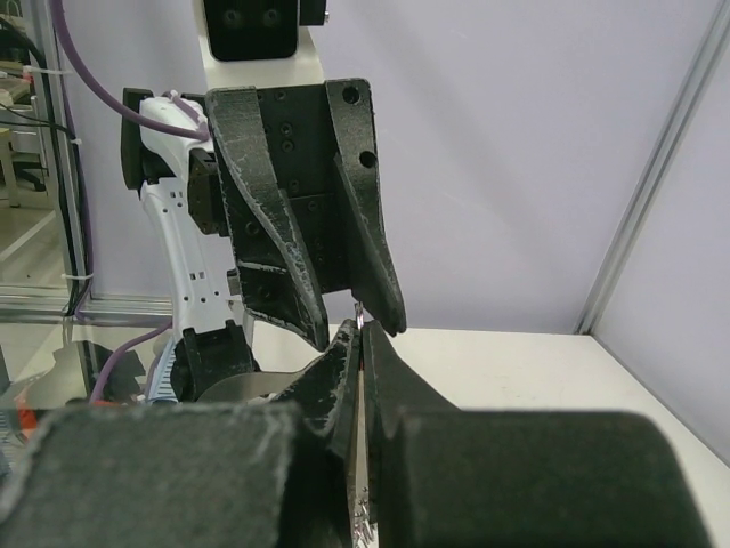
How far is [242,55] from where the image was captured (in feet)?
0.67

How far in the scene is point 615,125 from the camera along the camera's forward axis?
2.609 feet

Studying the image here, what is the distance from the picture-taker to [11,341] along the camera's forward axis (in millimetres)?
799

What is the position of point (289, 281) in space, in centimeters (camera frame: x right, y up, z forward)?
(-3.2, -0.2, 18.2)

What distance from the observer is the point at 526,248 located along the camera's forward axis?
890 mm

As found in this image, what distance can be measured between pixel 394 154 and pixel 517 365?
435 mm

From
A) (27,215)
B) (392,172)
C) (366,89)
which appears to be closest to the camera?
(366,89)

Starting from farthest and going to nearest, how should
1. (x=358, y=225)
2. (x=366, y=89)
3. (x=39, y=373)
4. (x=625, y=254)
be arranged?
(x=625, y=254) → (x=39, y=373) → (x=366, y=89) → (x=358, y=225)

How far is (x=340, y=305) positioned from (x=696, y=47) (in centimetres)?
76.9

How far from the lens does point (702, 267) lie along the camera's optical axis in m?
0.75

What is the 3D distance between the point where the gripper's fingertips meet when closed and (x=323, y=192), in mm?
89

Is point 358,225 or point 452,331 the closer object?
point 358,225

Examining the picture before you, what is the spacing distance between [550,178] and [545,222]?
0.09 metres

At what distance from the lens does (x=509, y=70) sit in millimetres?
719

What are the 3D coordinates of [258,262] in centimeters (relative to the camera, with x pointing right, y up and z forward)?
(-4.9, 0.7, 20.2)

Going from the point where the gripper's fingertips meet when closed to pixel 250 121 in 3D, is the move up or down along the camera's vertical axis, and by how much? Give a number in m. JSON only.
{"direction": "up", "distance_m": 0.083}

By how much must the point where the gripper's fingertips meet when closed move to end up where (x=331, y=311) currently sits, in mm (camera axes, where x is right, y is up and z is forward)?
(-68, -49, 723)

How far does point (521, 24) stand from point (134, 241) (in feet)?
2.37

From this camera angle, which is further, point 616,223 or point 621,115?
point 616,223

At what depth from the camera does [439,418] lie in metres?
0.03

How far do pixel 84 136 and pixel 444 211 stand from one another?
593mm

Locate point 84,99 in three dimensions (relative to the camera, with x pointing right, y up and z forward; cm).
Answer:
(-40.4, 25.4, 63.0)

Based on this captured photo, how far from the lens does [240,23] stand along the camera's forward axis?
0.639 ft

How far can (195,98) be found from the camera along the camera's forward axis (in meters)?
0.51

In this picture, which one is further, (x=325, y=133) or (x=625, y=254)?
(x=625, y=254)

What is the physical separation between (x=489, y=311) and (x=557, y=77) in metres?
0.46

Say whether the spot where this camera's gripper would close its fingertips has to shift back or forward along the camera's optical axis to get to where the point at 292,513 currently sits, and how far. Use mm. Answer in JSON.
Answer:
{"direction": "back", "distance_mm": 112}
